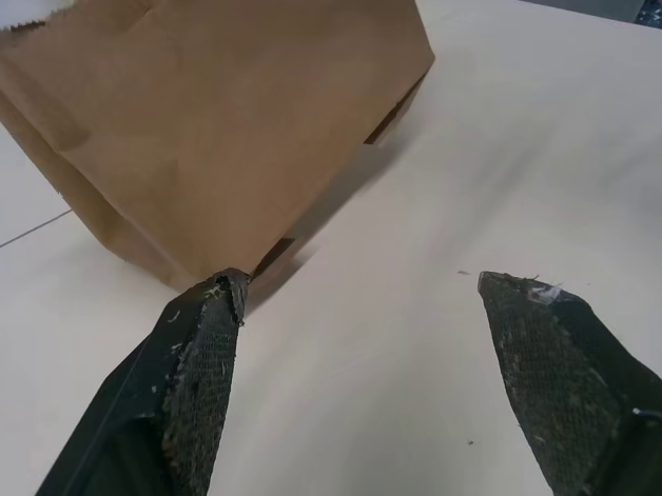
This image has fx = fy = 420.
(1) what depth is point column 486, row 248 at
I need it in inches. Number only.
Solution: 9.7
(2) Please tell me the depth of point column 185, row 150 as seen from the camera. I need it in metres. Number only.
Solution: 0.177
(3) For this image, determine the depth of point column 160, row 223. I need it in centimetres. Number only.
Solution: 17.4
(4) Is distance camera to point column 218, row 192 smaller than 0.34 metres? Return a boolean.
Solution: True
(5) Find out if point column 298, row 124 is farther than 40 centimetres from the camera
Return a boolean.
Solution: False
